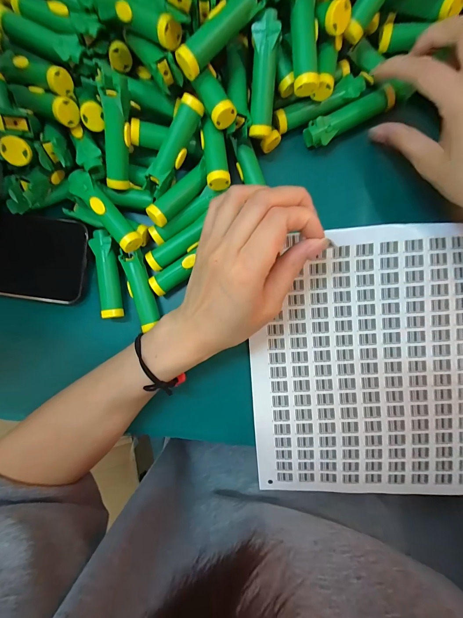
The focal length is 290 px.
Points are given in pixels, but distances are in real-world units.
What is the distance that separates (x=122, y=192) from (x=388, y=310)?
25.8cm

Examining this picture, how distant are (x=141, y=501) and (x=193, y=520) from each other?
58 millimetres

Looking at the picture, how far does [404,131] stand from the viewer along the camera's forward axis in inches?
9.16

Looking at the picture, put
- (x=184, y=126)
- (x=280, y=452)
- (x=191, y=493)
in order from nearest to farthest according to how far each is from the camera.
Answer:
1. (x=184, y=126)
2. (x=280, y=452)
3. (x=191, y=493)

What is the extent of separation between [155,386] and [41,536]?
12.1 cm

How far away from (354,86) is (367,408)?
11.14 inches

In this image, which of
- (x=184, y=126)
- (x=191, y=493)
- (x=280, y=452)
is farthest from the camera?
(x=191, y=493)

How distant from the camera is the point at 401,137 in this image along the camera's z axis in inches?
9.28

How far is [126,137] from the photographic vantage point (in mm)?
239

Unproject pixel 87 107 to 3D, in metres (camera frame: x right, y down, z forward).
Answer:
(-0.114, -0.159, 0.229)

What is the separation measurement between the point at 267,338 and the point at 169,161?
0.573 feet

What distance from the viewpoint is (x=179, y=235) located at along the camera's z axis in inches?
10.63

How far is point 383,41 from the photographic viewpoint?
0.815ft

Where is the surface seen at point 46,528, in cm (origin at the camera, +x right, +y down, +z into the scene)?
(-13.0, 15.4, 20.3)

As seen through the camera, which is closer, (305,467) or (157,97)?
(157,97)

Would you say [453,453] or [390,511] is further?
[390,511]

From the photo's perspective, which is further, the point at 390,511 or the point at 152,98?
the point at 390,511

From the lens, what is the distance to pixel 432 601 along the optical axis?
18.6 cm

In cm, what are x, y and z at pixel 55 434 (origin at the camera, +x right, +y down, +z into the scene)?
(-14.3, 10.2, 23.4)

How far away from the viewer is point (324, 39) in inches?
9.12

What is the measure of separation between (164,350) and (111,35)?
27.7cm

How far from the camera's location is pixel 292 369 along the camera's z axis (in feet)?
0.866

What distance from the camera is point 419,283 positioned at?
0.246 meters
